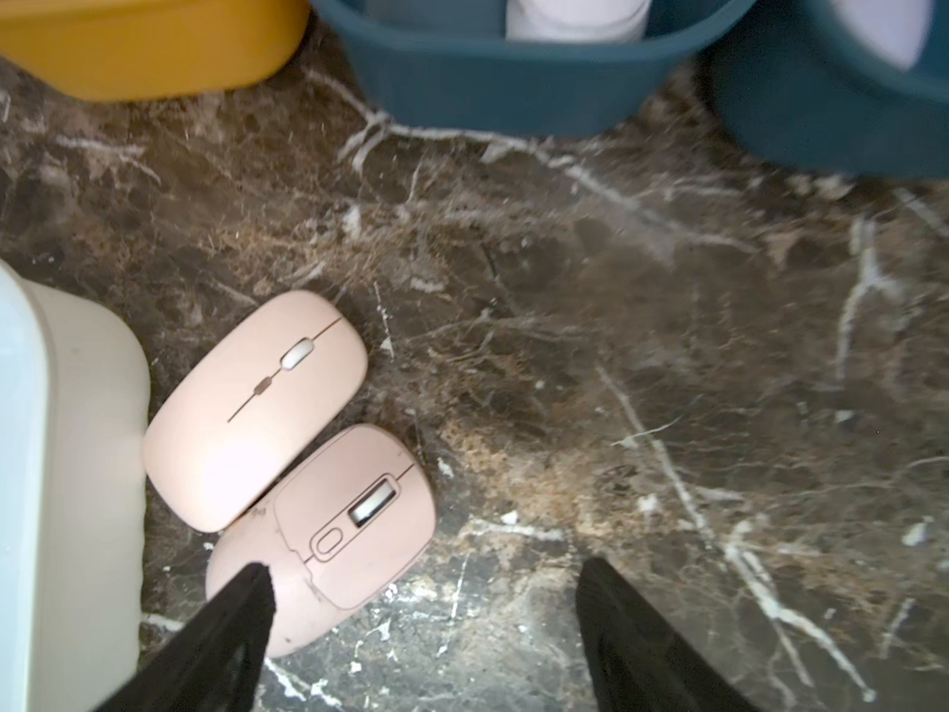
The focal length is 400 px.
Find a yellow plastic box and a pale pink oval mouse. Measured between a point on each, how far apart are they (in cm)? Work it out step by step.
Yellow plastic box: at (109, 50), depth ≈ 15.9 cm
Pale pink oval mouse: at (338, 530), depth ≈ 15.2 cm
Difference across the image ≈ 19.8 cm
Depth difference = 15.9 - 15.2 = 0.7 cm
Straight-line distance = sqrt(difference across the image^2 + depth difference^2) = sqrt(19.8^2 + 0.7^2) = 19.8 cm
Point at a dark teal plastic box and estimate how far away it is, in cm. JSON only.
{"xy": [453, 82], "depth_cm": 14.5}
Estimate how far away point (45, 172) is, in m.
0.20
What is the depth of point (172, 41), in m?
0.16
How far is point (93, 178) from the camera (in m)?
0.20
